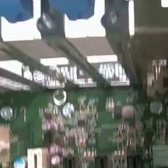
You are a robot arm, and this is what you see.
The surface at (79, 51) is at a depth of 12.0 cm.
The z-distance from the camera to the surface at (22, 19) is 10.1 cm.
The camera is separated from the surface at (130, 133) by 19.8 cm.
From the lens, the surface at (27, 2) is about 9.8 cm away.
The surface at (30, 103) appears at a camera distance of 21.6 cm.
